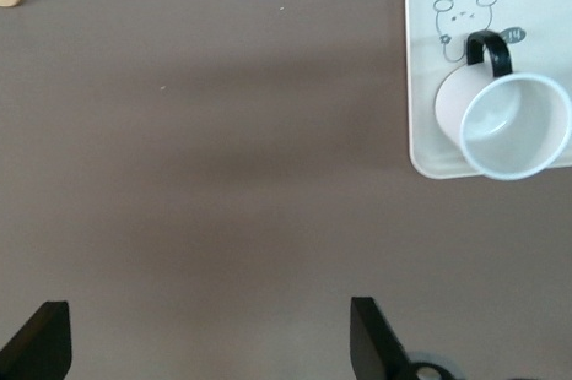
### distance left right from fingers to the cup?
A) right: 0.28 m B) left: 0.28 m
A)

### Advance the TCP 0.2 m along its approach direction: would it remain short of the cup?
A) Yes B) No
A)

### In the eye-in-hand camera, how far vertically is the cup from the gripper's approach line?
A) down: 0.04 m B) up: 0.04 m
B)

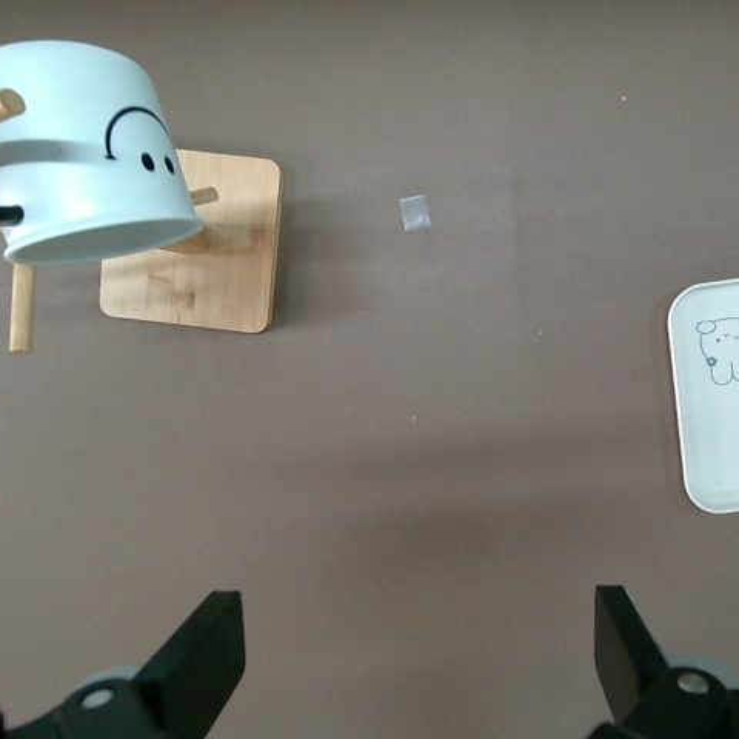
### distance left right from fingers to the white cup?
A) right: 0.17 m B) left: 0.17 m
B)

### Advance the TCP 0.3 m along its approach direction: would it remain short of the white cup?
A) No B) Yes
A)

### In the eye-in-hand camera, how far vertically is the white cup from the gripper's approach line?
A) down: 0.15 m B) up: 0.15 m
B)

